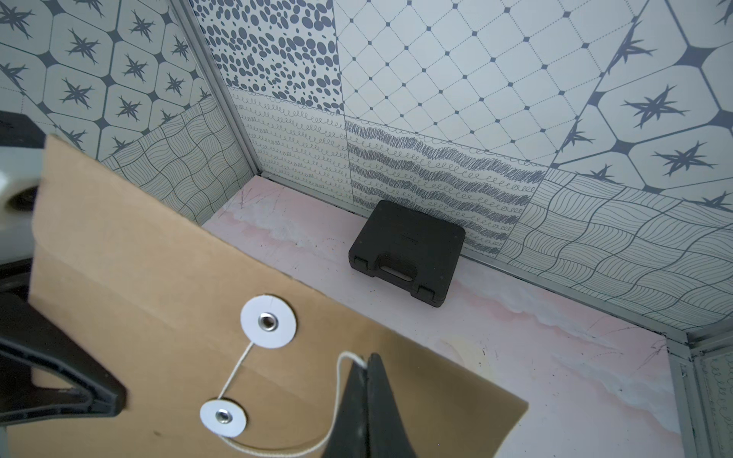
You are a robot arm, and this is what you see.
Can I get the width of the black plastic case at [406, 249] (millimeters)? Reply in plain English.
Around 225 mm, I'd say.

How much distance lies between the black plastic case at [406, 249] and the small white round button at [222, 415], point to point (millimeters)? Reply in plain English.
The distance is about 492 mm.

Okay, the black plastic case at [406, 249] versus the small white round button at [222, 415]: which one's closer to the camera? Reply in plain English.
Going with the small white round button.

